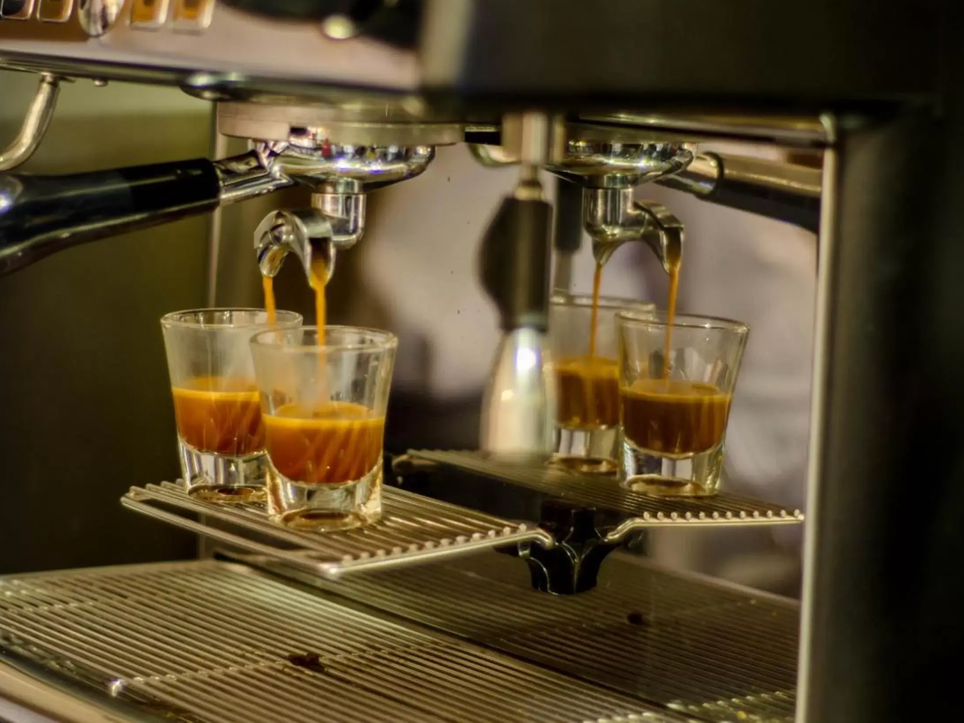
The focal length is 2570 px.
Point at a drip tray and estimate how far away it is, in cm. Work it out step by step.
Pixel: (342, 549)
Edge pixels: (123, 501), (550, 541)
Apparent size = sqrt((550 - 123)^2 + (541 - 501)^2) = 429 px
Real size ≈ 14.8 cm
Depth = focal length * real size / apparent size = 2570 * 14.8 / 429 = 88.7 cm
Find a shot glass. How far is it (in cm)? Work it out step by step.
Pixel: (324, 424)
Edge pixels: (324, 530), (329, 326)
Apparent size = sqrt((329 - 324)^2 + (530 - 326)^2) = 204 px
Real size ≈ 7.1 cm
Depth = focal length * real size / apparent size = 2570 * 7.1 / 204 = 89.4 cm
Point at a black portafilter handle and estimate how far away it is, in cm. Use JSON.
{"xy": [34, 216], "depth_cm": 83.5}
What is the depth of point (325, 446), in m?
0.888
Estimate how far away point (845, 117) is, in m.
0.759
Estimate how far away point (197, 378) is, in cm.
95.7
